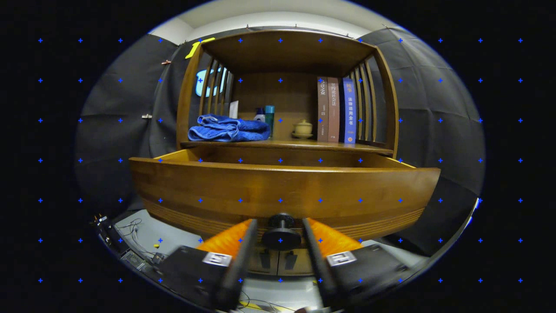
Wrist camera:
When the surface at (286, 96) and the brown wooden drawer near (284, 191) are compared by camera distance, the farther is the surface at (286, 96).
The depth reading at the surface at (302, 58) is forty centimetres.
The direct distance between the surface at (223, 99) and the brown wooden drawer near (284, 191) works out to fifty-three centimetres.
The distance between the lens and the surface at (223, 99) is forty-nine centimetres.
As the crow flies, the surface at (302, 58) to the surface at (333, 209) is fifty-seven centimetres.
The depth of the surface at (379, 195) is fourteen centimetres.
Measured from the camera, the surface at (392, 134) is twenty-six centimetres away.
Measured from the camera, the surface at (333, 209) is fifteen centimetres away.
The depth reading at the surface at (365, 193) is fourteen centimetres.
